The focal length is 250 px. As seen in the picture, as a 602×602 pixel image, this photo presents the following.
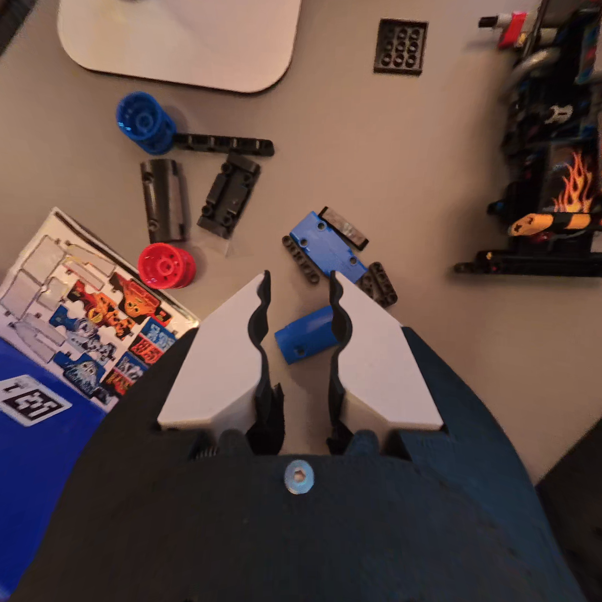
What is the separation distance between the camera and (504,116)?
170 mm

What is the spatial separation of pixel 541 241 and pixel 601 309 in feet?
0.251

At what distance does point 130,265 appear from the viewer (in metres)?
0.189

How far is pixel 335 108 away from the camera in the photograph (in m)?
0.176

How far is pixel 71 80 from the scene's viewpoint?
0.185 metres

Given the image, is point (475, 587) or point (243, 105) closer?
point (475, 587)

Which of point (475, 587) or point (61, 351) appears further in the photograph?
point (61, 351)

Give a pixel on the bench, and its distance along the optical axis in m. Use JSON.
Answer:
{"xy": [407, 169], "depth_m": 0.175}

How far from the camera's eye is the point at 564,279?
0.172 m

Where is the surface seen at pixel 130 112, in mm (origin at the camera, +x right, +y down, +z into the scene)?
(-114, -125, 168)

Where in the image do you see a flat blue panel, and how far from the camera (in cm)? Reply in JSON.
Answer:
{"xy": [327, 247], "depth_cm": 17.3}

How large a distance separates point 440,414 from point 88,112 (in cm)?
28.2

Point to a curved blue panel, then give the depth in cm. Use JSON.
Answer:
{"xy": [304, 334], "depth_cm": 17.3}

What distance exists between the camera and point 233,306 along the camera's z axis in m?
0.105

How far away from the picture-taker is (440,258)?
0.177m

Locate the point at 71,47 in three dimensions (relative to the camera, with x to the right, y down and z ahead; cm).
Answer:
(-16.3, -18.0, 18.0)

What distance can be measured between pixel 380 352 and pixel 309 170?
0.485 feet

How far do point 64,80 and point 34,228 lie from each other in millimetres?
111

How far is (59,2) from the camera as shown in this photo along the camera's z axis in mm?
182

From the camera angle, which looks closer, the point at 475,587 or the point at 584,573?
the point at 475,587
